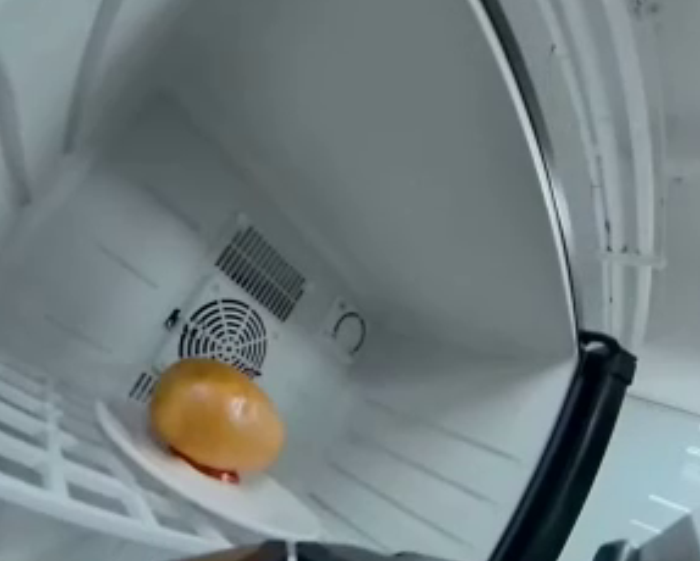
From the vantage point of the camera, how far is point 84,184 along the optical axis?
0.216 m

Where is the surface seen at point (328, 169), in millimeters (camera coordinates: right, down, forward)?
(-15, -81, 271)

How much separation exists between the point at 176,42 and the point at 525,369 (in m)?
0.369

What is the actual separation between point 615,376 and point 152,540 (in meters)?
0.375

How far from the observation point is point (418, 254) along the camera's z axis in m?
0.305

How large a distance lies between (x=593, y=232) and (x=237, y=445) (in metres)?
2.473

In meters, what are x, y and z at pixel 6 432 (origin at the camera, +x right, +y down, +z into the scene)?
(-0.122, 0.049, 0.089)

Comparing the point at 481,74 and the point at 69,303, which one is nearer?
the point at 481,74

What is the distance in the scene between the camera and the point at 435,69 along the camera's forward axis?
0.577 feet

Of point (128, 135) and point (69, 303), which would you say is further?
point (128, 135)

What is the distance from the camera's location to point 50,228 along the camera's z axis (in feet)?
0.657

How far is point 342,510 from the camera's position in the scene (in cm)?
31.8

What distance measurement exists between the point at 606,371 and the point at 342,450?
0.891ft

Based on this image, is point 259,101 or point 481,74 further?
point 259,101

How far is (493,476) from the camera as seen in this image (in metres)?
0.274

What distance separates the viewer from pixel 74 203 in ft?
0.696

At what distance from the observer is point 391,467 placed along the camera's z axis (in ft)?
1.068

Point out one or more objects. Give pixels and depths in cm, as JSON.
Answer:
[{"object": "food", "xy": [218, 420], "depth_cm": 17.7}]
